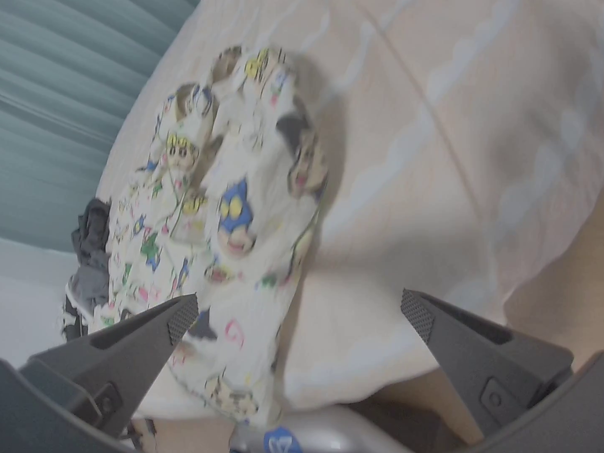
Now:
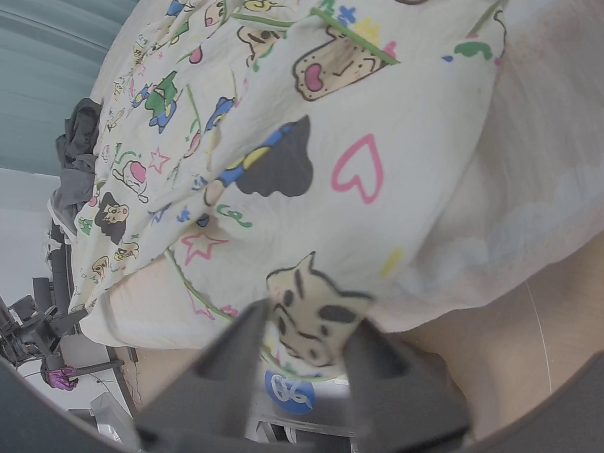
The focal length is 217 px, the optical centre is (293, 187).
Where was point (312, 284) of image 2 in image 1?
[223, 384]
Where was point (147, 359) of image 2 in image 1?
[166, 431]
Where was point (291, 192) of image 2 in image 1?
[210, 338]
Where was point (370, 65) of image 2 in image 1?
[234, 281]
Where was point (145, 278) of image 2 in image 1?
hidden
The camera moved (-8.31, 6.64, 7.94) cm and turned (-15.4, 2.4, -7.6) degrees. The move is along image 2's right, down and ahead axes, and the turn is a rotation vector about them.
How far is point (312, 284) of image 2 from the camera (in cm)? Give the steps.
In image 1: (223, 384)
Lens distortion: too large to triangulate
Depth by eye ~ 7.5 cm
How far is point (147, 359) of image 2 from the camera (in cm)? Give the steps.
In image 1: (166, 431)
Lens distortion: too large to triangulate
Depth by eye ~ 100.8 cm
